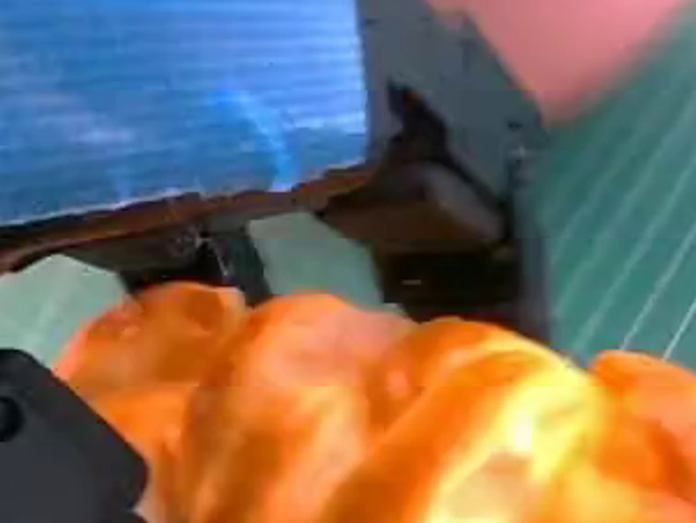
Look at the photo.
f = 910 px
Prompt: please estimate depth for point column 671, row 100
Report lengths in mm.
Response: 275 millimetres

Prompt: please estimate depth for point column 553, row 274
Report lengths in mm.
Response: 237 millimetres

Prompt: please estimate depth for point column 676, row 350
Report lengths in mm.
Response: 208 millimetres

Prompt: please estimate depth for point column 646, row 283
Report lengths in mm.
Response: 226 millimetres

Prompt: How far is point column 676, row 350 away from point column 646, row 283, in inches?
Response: 0.9 inches

